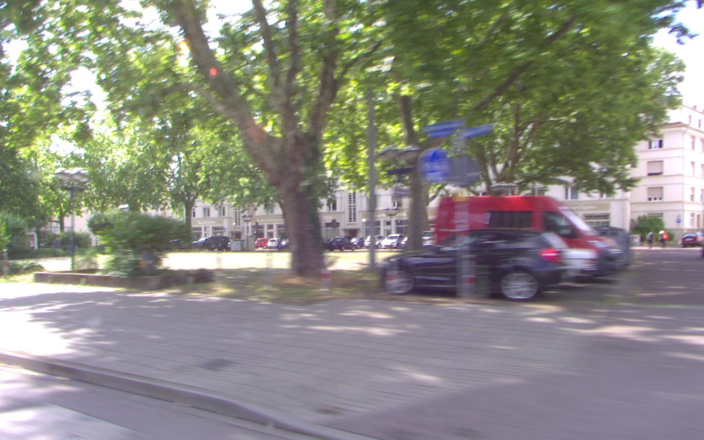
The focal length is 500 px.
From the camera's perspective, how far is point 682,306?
9318mm

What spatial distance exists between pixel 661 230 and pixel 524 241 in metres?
55.9

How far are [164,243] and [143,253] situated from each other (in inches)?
46.1

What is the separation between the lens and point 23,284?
1487cm

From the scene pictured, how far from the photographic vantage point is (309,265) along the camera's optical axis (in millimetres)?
13618

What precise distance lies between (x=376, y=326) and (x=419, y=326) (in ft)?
2.21

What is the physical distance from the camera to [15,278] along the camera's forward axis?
16.5m

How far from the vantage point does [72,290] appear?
515 inches

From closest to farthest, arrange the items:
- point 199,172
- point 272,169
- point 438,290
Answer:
point 438,290, point 272,169, point 199,172

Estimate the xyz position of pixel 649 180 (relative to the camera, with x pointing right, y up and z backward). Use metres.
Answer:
(35.53, 4.45, -60.67)

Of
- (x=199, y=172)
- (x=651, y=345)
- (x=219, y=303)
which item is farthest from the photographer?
(x=199, y=172)

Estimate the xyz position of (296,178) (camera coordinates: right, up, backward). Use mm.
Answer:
(-1516, 1078, -13799)

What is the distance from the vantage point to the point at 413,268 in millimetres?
10873

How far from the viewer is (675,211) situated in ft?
194

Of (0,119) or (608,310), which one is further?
(0,119)

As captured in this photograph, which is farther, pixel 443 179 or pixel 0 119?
pixel 0 119

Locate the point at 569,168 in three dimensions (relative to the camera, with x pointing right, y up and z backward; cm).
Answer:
(1239, 281, -2893)

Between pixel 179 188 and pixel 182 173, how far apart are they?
2030mm

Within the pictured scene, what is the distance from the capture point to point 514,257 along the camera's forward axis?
9776 millimetres

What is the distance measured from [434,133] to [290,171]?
5188 millimetres

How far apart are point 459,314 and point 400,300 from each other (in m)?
1.79

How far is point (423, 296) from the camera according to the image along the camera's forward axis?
429 inches

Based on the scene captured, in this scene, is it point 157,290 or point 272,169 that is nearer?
point 157,290
